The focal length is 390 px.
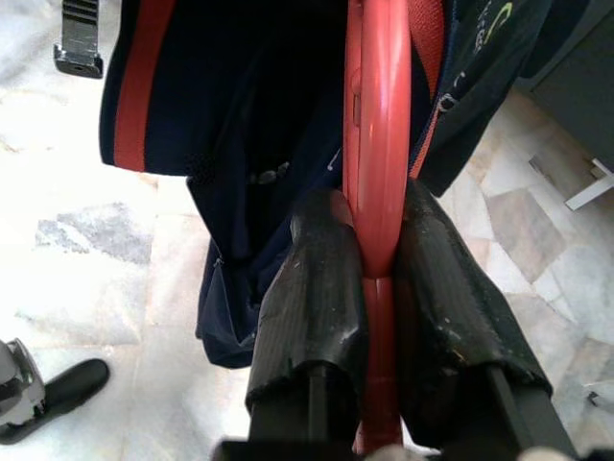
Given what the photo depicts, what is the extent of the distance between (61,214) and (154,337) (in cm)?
35.3

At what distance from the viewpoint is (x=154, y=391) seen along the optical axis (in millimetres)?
742

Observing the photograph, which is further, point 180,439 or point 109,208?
point 109,208

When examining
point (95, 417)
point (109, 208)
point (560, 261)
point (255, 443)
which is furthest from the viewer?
point (560, 261)

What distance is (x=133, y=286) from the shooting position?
0.824m

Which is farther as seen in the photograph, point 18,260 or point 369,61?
point 18,260

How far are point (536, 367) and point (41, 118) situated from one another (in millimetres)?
1171

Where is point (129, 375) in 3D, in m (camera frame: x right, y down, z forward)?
(-0.347, 0.283, 0.744)

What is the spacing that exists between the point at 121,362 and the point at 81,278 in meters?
0.200

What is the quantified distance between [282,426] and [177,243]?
0.882 m

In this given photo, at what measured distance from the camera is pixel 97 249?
2.765ft

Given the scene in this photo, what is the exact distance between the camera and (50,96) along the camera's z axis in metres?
0.990

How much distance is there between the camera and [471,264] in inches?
2.45

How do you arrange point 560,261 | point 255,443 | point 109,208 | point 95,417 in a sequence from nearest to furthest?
point 255,443 → point 95,417 → point 109,208 → point 560,261

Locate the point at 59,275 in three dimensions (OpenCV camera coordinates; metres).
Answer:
(-0.518, 0.098, 0.798)

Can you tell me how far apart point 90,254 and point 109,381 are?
0.270m

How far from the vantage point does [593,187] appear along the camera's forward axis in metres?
1.200

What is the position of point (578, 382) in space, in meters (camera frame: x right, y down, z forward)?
(0.690, 0.398, 0.998)

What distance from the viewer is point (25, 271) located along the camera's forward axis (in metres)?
0.785

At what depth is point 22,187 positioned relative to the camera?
0.864 m

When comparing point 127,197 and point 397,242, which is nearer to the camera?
point 397,242

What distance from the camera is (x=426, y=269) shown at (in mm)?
61

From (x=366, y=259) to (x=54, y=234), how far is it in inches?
37.37
